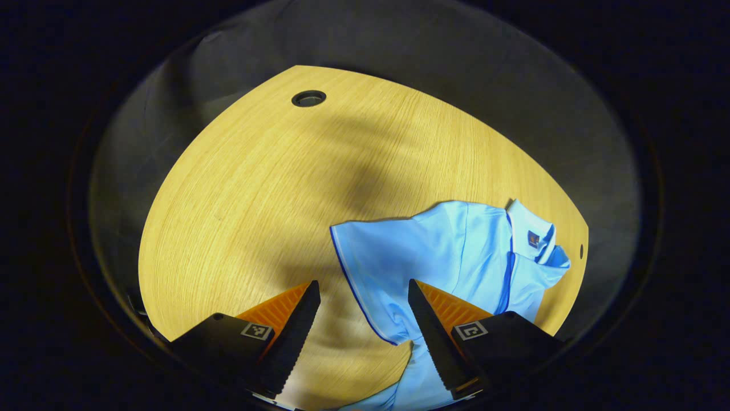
The camera is separated from the spot at pixel 514,165 by 26 cm.
Of the spot at pixel 478,159 and the spot at pixel 275,144, the camera is closer to the spot at pixel 275,144.
The photo places the spot at pixel 423,97 at a depth of 29 cm.
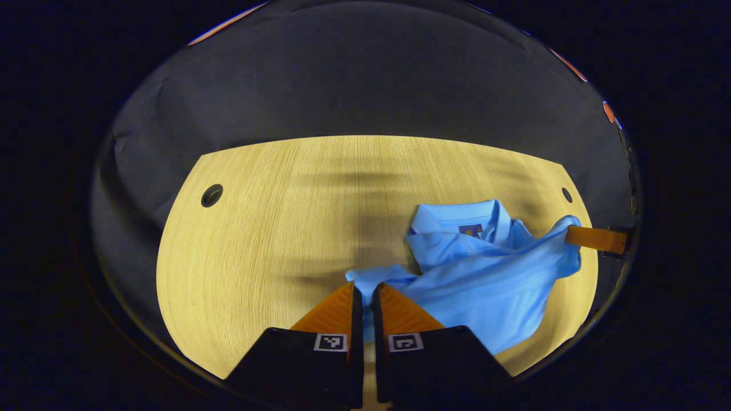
The camera is separated from the spot at pixel 319,260 by 23 cm.
Of the spot at pixel 260,144 and the spot at pixel 397,333, the camera is closer to the spot at pixel 397,333.
The photo places the spot at pixel 385,204 at a depth of 28 cm.
